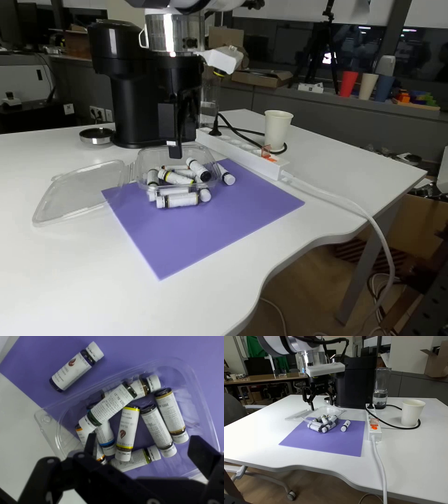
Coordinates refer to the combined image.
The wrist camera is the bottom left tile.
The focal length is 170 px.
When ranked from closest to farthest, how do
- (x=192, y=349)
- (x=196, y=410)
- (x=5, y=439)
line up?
(x=192, y=349) < (x=196, y=410) < (x=5, y=439)

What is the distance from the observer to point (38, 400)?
0.253 m

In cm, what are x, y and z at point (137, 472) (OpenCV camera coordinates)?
(3.9, 8.2, 26.8)

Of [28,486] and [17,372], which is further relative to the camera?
[17,372]

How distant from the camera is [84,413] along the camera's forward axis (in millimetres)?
251

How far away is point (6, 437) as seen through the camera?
27.4 cm

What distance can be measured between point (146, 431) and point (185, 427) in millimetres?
59

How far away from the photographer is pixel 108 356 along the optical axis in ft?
0.764

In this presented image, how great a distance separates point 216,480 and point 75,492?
260mm

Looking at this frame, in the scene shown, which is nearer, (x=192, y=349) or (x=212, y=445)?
(x=192, y=349)

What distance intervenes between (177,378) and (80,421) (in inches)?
5.74

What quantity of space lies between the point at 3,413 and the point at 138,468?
0.224 m

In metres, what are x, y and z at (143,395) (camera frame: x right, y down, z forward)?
(0.042, -0.032, 0.228)

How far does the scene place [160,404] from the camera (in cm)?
22.8

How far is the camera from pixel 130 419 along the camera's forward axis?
0.746 ft

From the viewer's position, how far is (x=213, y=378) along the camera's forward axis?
0.235 meters

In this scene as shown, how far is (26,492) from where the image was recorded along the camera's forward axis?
0.082m

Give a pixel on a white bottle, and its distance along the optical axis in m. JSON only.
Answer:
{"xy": [127, 431], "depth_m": 0.229}

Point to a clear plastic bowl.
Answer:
(195, 398)
